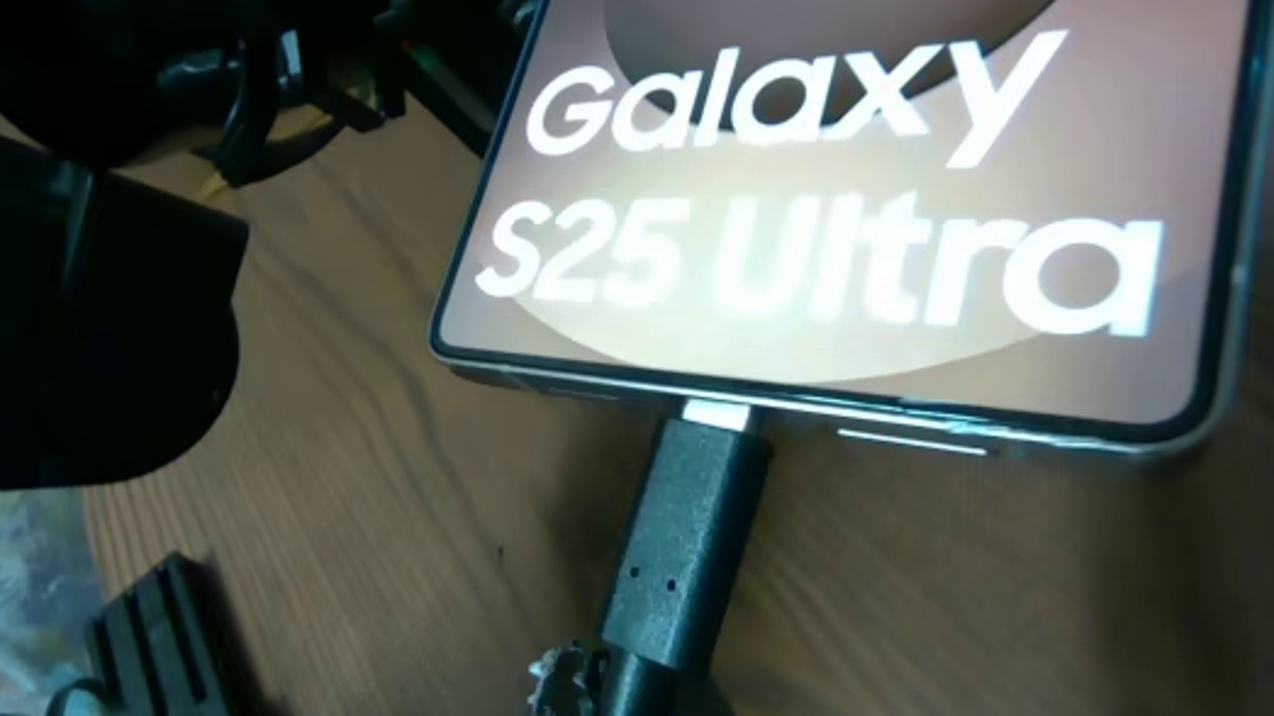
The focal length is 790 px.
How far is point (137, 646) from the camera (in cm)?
38.5
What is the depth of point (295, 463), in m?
0.452
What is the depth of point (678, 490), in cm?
7.8
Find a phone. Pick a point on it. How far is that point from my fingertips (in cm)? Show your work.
Where the fingertips would meet: pixel (602, 714), depth ≈ 9.5 cm
Phone: pixel (868, 210), depth ≈ 7.4 cm
Ahead = object depth − fingertip depth = 7.4 − 9.5 = -2.1 cm
Right of the fingertips ≈ 2.5 cm
Down from the fingertips ≈ -5.5 cm
Straight-line distance = √(ahead² + right² + down²) = √((-2.1)² + 2.5² + (-5.5)²) = 6.4 cm
